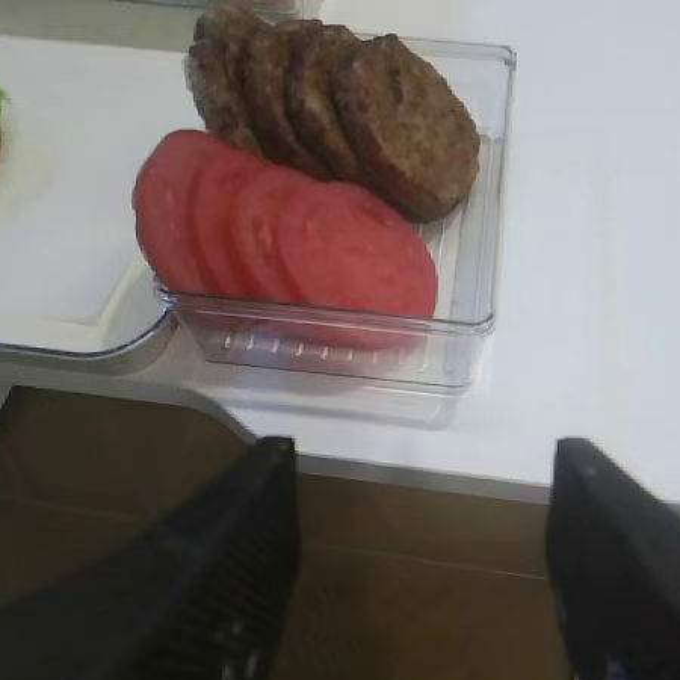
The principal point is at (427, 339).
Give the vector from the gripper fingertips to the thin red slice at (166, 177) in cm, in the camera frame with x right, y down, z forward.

(-10.2, -8.9, 16.8)

